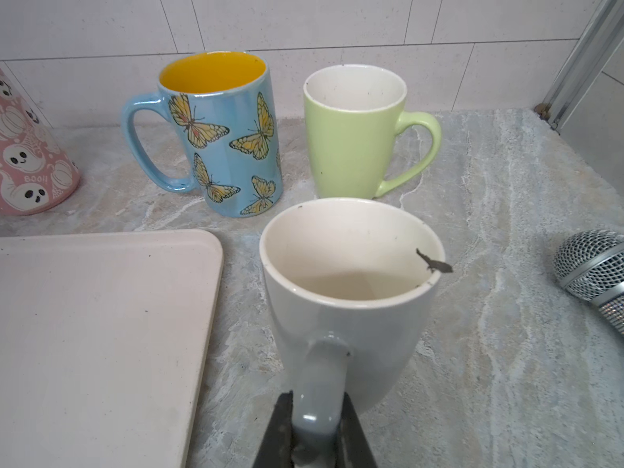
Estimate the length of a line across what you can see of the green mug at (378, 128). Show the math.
Actual size ~ 10.6 cm
Edges: (307, 136), (438, 123)
Size in the image = sqrt((438 - 307)**2 + (136 - 123)**2) = 132 px
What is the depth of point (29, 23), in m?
0.32
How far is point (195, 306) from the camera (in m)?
0.22
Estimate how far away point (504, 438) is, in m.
0.16
